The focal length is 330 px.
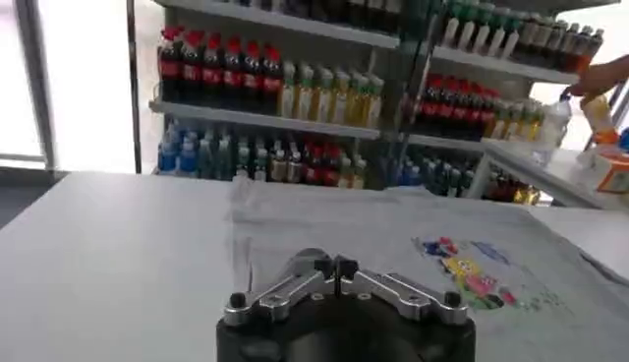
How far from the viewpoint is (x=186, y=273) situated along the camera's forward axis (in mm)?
342

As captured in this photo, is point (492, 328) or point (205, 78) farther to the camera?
point (205, 78)

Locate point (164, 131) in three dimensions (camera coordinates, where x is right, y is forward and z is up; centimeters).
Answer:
(-67.2, 143.9, 24.0)

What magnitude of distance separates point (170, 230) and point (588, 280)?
578 millimetres

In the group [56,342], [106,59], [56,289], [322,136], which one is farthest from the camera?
[106,59]

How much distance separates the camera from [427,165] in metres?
1.49

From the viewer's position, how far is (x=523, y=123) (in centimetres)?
149.4

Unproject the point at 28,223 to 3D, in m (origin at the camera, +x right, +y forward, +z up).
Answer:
(-0.328, 0.369, -0.044)

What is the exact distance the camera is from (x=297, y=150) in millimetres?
1381

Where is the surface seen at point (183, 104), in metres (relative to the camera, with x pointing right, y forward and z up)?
(-0.472, 1.154, 0.287)

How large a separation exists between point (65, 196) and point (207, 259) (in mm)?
232

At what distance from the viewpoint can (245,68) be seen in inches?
46.36

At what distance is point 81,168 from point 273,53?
1366 millimetres

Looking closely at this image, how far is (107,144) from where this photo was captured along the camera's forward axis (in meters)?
1.77

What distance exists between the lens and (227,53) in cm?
115.9

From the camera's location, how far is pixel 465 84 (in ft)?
4.76

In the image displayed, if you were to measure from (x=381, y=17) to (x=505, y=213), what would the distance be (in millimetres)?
941

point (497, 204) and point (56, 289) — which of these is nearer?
point (56, 289)

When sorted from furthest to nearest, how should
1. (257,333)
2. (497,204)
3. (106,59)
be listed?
(106,59)
(497,204)
(257,333)

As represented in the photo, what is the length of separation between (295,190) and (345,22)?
3.040ft

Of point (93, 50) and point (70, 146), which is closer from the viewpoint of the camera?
point (93, 50)

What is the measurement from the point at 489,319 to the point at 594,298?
0.616 ft

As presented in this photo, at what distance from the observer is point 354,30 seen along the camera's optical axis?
118.1 centimetres
